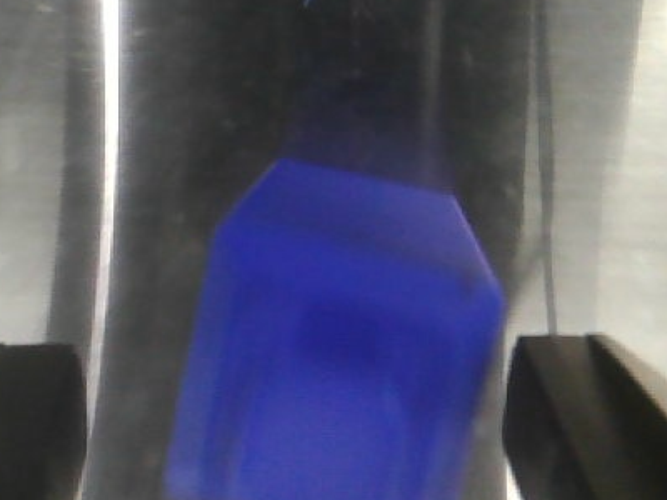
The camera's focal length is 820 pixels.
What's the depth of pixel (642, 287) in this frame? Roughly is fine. 20 cm
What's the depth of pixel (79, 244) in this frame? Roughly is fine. 20 cm
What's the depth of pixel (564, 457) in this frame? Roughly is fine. 10 cm
